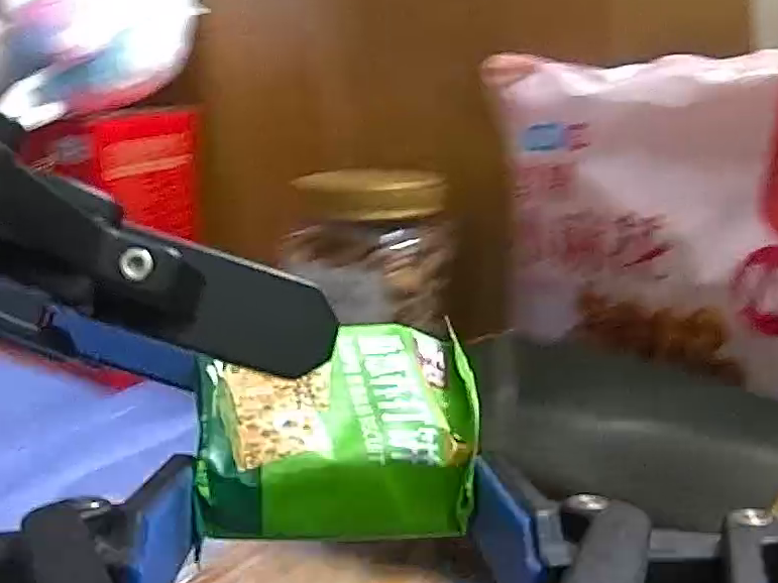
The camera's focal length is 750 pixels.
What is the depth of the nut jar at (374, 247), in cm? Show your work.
Actual size ≈ 10.0 cm
Edges: (286, 238), (451, 255)
Apparent size = sqrt((451 - 286)^2 + (255 - 238)^2) = 166 px
Depth = focal length * actual size / apparent size = 750 * 10.0 / 166 = 45.2 cm
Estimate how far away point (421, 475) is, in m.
0.133
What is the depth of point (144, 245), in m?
0.119
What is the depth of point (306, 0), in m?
0.508
